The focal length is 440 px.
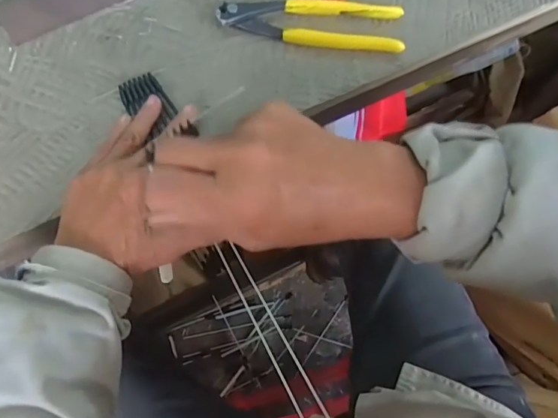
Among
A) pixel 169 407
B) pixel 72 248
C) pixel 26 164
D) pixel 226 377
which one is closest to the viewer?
pixel 72 248

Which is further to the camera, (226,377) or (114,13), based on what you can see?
(226,377)

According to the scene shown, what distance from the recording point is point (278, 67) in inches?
15.04

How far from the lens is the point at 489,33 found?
1.349ft

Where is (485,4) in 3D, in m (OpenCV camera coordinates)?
(0.198, -0.196, 0.424)

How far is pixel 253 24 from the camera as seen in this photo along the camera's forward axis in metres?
0.393

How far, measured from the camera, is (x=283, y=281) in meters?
1.135

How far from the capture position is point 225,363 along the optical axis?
3.395 ft

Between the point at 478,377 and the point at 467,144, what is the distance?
333mm

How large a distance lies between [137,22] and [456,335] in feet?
1.493

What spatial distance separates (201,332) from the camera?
1.081 metres

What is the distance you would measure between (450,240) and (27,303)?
0.231 meters

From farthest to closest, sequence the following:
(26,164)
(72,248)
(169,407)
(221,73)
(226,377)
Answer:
1. (226,377)
2. (169,407)
3. (221,73)
4. (26,164)
5. (72,248)

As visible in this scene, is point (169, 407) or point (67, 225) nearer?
point (67, 225)

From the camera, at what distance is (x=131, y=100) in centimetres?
36.1

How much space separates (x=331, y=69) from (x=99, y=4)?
223mm

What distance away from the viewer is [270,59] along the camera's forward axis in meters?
0.385

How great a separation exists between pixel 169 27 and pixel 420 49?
0.227 m

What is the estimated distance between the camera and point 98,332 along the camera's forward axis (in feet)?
0.841

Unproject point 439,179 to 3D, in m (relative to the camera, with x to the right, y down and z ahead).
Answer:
(0.079, -0.015, 0.220)

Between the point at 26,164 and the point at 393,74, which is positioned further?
the point at 393,74

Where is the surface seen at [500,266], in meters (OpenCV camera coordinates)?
(0.111, 0.029, 0.225)

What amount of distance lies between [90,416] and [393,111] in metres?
0.726
